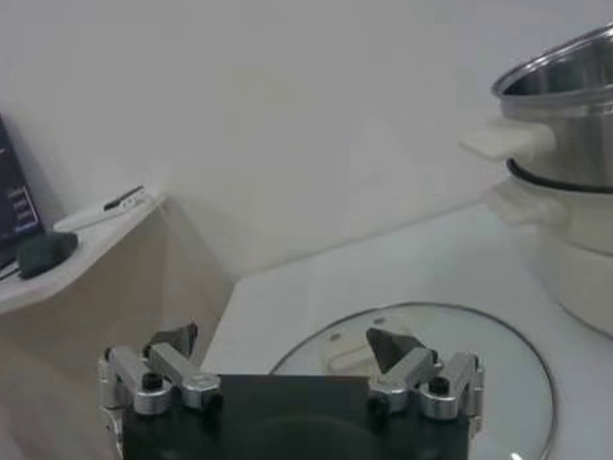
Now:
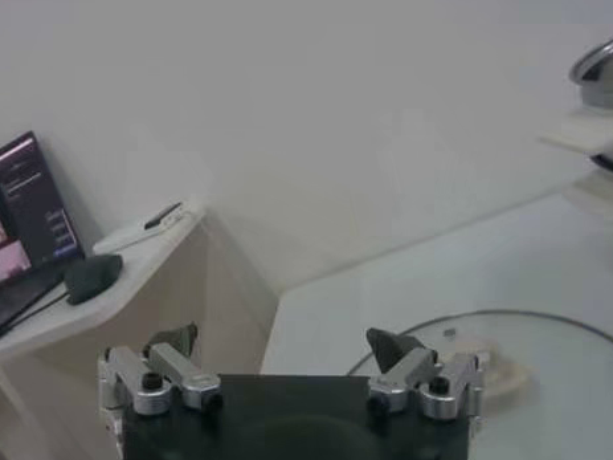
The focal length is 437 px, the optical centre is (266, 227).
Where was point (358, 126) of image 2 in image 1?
[315, 122]
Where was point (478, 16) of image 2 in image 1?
[432, 24]
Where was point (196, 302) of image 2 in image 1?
[155, 285]
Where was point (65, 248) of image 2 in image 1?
[26, 225]
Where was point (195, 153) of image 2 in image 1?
[158, 138]
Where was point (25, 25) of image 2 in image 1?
out of view
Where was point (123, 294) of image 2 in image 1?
[74, 270]
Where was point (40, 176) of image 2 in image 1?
[3, 153]
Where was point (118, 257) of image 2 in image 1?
[74, 236]
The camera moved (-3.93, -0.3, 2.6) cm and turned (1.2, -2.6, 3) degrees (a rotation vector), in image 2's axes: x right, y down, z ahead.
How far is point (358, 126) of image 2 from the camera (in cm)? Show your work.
Same point in image 1: (315, 122)
Lens distortion: small
With the camera's turn undone = (315, 122) rotated by (-1.2, 2.6, -3) degrees = (330, 128)
Disparity in x = 330 − 358 = -28 px
Pixels from centre = 330 − 266 = 64 px
Depth = (focal length × move right − pixels from centre × move ahead) ÷ disparity = (437 × (-3.93) − 64 × 2.6) ÷ (-28) = (-1717.41 − 166.4) ÷ (-28) = -1883.81 ÷ (-28) = 67.3 cm
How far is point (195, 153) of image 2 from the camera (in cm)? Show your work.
Same point in image 1: (158, 138)
Lens distortion: small
With the camera's turn undone = (158, 138) rotated by (-1.2, 2.6, -3) degrees = (175, 154)
Disparity in x = 175 − 195 = -20 px
Pixels from centre = 175 − 266 = -91 px
Depth = (focal length × move right − pixels from centre × move ahead) ÷ disparity = (437 × (-3.93) − (-91) × 2.6) ÷ (-20) = (-1717.41 − (-236.6)) ÷ (-20) = -1480.81 ÷ (-20) = 74.0 cm
